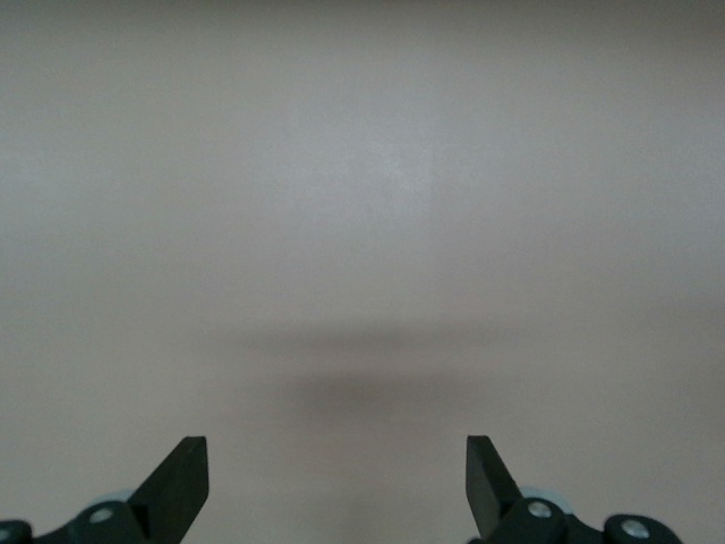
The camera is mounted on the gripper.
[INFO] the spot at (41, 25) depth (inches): 22.3
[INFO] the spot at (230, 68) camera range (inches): 22.2
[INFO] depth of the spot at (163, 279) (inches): 23.6
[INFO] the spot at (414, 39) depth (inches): 21.8
